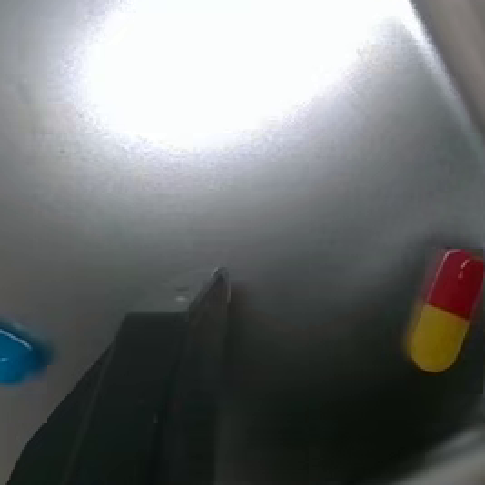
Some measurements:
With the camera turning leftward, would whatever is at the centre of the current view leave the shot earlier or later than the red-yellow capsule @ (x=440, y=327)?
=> later
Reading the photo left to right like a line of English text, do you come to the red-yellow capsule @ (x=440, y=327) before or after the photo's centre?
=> after
